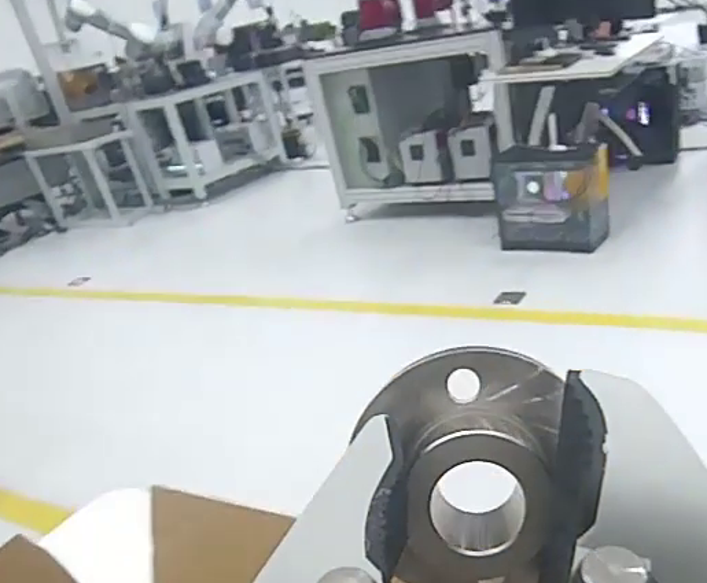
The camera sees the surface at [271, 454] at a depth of 202 centimeters.
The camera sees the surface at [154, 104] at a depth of 509 centimeters.
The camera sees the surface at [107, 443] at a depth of 233 centimeters.
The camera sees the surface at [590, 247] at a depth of 285 centimeters.
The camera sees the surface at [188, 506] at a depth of 42 centimeters.
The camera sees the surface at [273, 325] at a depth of 290 centimeters.
